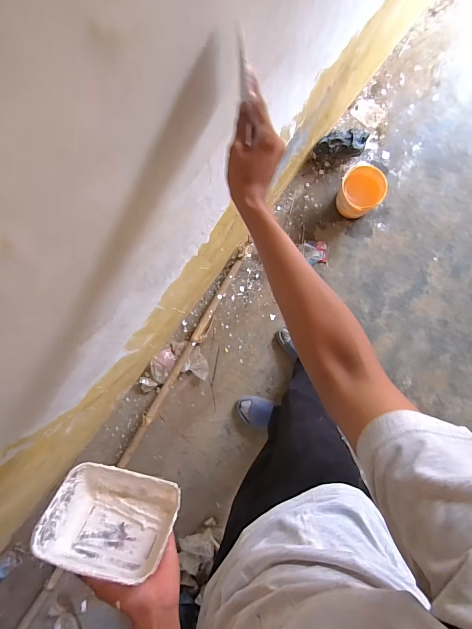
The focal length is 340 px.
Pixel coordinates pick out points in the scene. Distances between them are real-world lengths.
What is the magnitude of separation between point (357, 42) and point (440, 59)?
0.641 m

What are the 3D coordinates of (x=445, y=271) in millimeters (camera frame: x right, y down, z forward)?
(825, -168, 1336)

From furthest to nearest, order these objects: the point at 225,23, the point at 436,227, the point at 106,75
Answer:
the point at 436,227 → the point at 225,23 → the point at 106,75

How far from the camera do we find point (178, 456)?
1.459 meters

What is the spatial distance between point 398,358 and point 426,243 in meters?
0.470

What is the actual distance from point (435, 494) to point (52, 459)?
1.183m

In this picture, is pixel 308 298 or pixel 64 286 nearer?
pixel 308 298

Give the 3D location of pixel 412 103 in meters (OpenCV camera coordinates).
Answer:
(0.698, -0.833, 1.340)

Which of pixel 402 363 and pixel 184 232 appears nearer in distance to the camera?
pixel 184 232

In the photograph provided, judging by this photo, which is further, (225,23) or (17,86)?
(225,23)

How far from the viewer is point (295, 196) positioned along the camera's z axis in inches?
55.46

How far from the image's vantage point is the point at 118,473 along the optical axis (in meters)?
0.494

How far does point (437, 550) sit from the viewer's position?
220 mm

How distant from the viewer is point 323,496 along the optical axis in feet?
1.759

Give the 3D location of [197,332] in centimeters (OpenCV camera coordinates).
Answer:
(-16.0, 7.3, 141.2)

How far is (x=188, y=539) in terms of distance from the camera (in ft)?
4.611

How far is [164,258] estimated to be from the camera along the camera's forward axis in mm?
777

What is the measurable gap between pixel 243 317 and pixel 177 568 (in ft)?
3.373

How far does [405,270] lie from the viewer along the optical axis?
4.402 feet

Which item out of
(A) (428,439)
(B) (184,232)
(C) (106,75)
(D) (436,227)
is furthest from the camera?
(D) (436,227)

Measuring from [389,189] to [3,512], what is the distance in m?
1.727

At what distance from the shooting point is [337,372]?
36.7 cm

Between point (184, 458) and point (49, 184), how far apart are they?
1.335 metres
